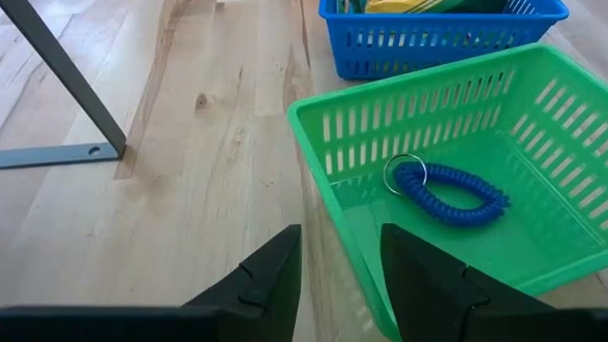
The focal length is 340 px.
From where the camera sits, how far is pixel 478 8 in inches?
8.58

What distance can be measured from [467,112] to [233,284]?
0.561 ft

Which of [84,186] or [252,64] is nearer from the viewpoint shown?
[84,186]

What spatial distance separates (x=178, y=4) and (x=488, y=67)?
299mm

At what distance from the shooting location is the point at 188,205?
19.1cm

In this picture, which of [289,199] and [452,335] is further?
[289,199]

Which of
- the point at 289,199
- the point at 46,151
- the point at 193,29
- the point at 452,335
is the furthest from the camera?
the point at 193,29

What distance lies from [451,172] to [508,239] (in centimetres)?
4.4

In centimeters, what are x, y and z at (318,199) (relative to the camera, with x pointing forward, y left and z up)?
(18.8, -0.9, -1.6)

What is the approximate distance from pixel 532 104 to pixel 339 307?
0.507 ft

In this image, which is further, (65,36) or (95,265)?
(65,36)

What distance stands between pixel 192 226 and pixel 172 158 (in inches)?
2.14

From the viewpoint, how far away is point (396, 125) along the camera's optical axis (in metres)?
0.175

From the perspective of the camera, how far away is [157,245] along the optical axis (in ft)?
0.578

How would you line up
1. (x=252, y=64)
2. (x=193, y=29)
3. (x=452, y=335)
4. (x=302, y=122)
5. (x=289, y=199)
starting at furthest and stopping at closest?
(x=193, y=29), (x=252, y=64), (x=289, y=199), (x=302, y=122), (x=452, y=335)

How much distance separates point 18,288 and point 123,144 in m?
0.095

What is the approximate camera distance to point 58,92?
0.854 ft

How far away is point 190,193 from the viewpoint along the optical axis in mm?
195

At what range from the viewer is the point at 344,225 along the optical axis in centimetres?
10.9

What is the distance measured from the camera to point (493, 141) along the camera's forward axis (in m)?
0.204

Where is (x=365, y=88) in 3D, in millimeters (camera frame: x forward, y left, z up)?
(157, -29, 39)

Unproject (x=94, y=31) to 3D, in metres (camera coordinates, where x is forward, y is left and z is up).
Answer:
(0.313, 0.193, 0.129)

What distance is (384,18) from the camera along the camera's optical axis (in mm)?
202
